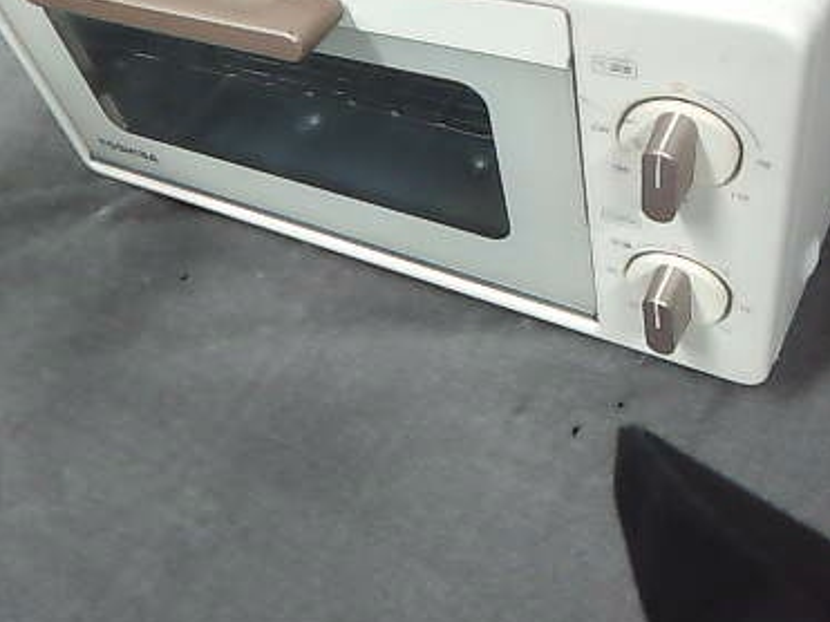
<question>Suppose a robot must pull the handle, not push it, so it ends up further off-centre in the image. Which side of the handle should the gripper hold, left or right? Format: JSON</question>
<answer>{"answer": "left"}</answer>
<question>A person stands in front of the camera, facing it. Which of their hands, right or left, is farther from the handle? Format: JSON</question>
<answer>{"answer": "left"}</answer>
